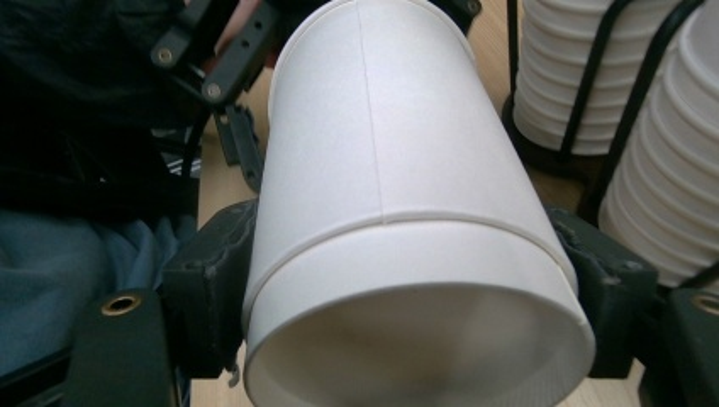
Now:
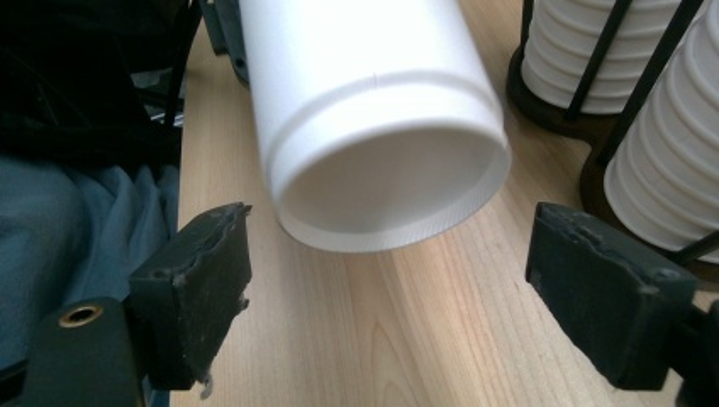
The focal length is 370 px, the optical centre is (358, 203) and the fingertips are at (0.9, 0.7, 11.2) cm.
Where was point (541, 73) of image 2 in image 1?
[531, 120]
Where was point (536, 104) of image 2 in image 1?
[530, 148]
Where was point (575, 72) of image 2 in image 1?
[561, 119]
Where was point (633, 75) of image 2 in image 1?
[613, 120]
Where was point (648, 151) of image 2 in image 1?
[632, 193]
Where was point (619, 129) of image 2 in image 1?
[606, 171]
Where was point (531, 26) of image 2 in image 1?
[518, 78]
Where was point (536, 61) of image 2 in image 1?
[525, 110]
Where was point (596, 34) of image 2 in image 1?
[575, 86]
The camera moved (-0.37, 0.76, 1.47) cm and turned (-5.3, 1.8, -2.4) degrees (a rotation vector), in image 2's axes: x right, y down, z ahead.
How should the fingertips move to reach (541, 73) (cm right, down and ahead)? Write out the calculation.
In image 1: (531, 120)
Lens distortion: small
With the camera's turn undone = (531, 120) rotated by (5.3, -1.8, 2.4) degrees = (525, 92)
Shift in y = 92 - 73 = 19 px
Pixels from centre = 92 - 203 = -111 px
Depth = (focal length * move down - pixels from centre * move ahead) / shift = (370 * 0.76 - (-111) * 1.47) / 19 = (281.2 - (-163.17)) / 19 = 444.37 / 19 = 23.4 cm
Right of the camera = (x - centre x) * depth / focal length = (541 - 358) * 23.4 / 370 = 11.6 cm
Down from the camera = (y - centre y) * depth / focal length = (73 - 203) * 23.4 / 370 = -8.2 cm
Offset = (right, down, depth) - fingertips = (11.6, -8.2, 23.4) - (0.9, 0.7, 11.2) = (10.7, -8.9, 12.2) cm
If I closed now, would that point be between the fingertips? no
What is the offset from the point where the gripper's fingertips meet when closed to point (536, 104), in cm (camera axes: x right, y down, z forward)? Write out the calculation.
In image 1: (530, 148)
Lens distortion: small
With the camera's turn undone = (530, 148) rotated by (5.3, -1.8, 2.4) degrees = (522, 121)
Shift in y = 121 - 104 = 17 px
Pixels from centre = 121 - 203 = -82 px
Depth = (focal length * move down - pixels from centre * move ahead) / shift = (370 * 0.76 - (-82) * 1.47) / 17 = (281.2 - (-120.54)) / 17 = 401.74 / 17 = 23.6 cm
Right of the camera = (x - centre x) * depth / focal length = (536 - 358) * 23.6 / 370 = 11.4 cm
Down from the camera = (y - centre y) * depth / focal length = (104 - 203) * 23.6 / 370 = -6.3 cm
Offset = (right, down, depth) - fingertips = (11.4, -6.3, 23.6) - (0.9, 0.7, 11.2) = (10.5, -7.0, 12.4) cm
If I closed now, would that point be between the fingertips? no
